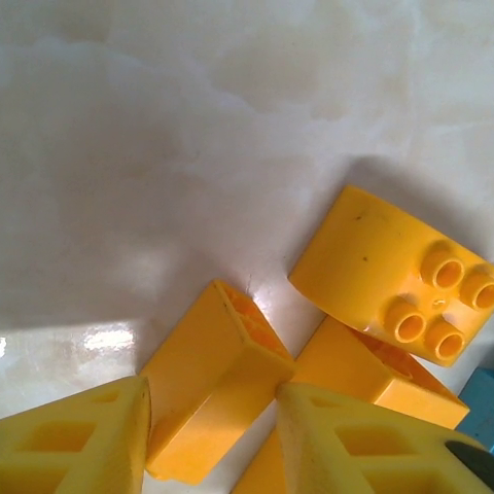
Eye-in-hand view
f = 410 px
- To grab the legos, should the gripper move toward the right or left side of the image?
- right
- After trading the spots of the yellow brick located at (217, 355) and the legos, which way would the legos have moved in the picture, right or left?
- left
